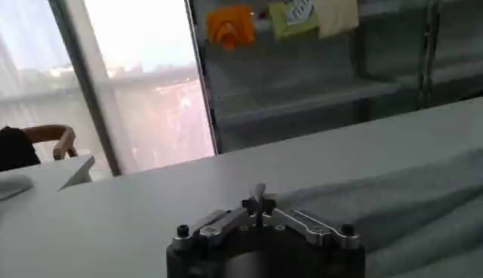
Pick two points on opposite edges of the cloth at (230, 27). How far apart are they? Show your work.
Physical span ~ 18.3 cm
Edge pixels: (207, 31), (253, 24)
Span in pixels = sqrt((253 - 207)**2 + (31 - 24)**2) = 47 px
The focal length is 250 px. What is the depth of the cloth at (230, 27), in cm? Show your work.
Distance from the camera = focal length * physical span / span in pixels = 250 * 18.3 / 47 = 97.3 cm
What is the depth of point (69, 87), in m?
1.51
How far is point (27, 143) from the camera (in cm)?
135.8
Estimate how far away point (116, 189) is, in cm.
46.9
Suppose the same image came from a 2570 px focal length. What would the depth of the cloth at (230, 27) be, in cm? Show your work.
Distance from the camera = focal length * physical span / span in pixels = 2570 * 18.3 / 47 = 1000.7 cm
